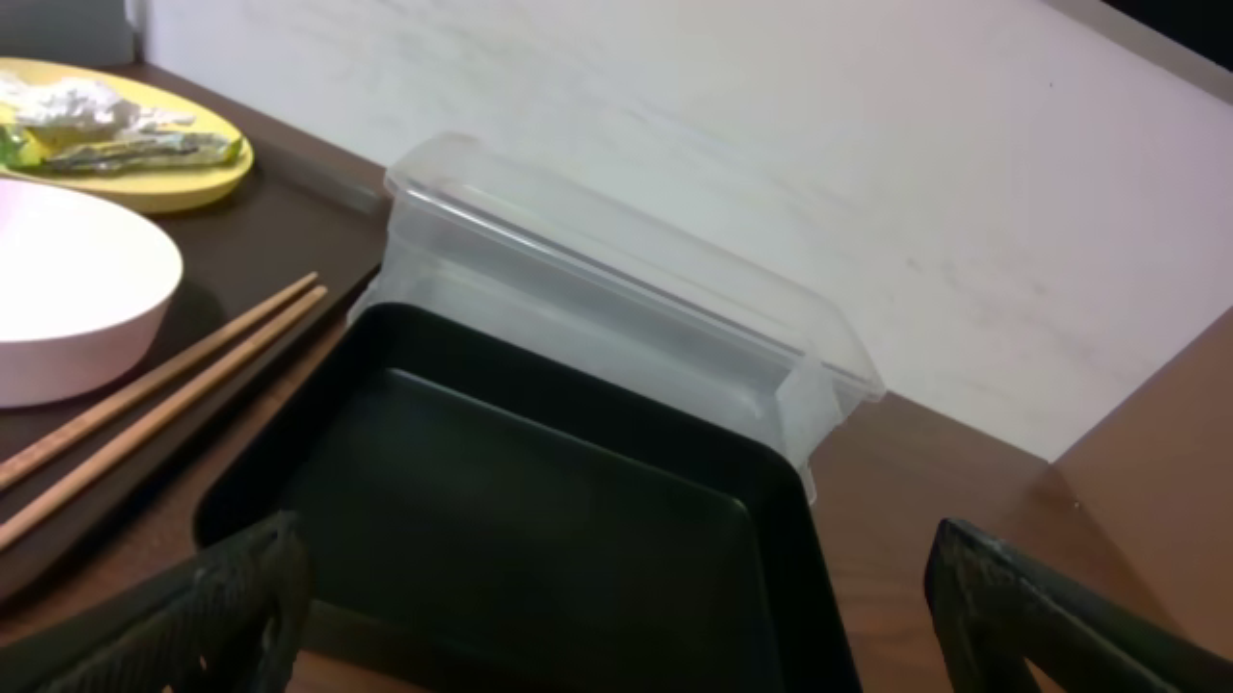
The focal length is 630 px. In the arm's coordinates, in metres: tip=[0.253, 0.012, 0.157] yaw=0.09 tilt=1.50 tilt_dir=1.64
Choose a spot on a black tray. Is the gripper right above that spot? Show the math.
Black tray: at (540, 520)
Spot straight below the gripper: below the picture
Offset right in the picture ≈ 0.021 m
Offset up in the picture ≈ 0.169 m
Picture right, in the arm's axes = (cos(yaw), sin(yaw)) = (cos(0.09), sin(0.09)) = (0.996, 0.090)
Picture up, in the arm's axes = (-sin(yaw), cos(yaw)) = (-0.090, 0.996)
Move = offset right × picture right + offset up × picture up = 0.021 × (0.996, 0.090) + 0.169 × (-0.090, 0.996) = (0.006, 0.170) m
Goal = tip + move = (0.253, 0.012) + (0.006, 0.170) = (0.259, 0.182) m
Length of the move = √(0.006² + 0.170²) = 0.170 m
Lined up (within 0.02 m)? 0.170 ≥ 0.02, so no
